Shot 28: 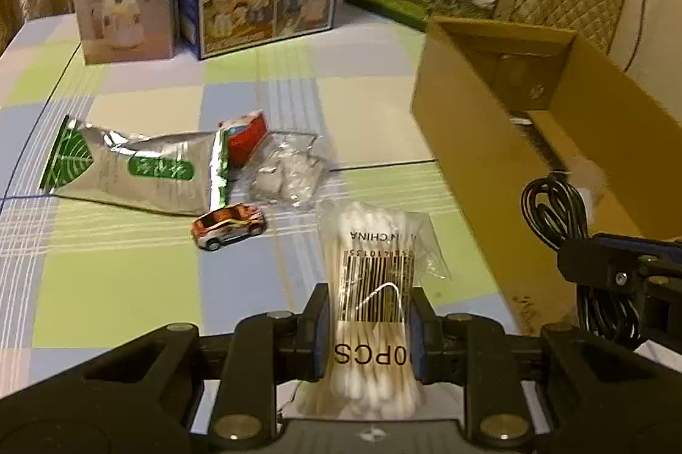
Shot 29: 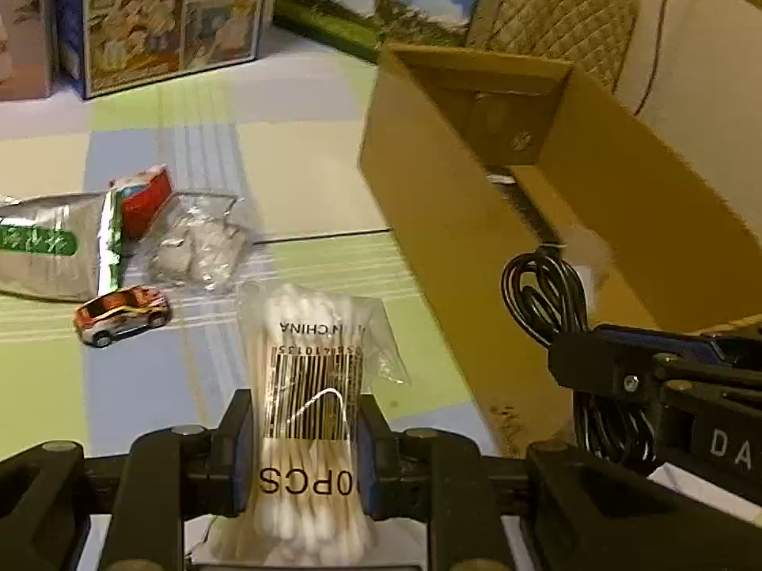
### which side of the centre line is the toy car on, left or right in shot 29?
Left.

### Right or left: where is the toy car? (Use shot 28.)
Left.

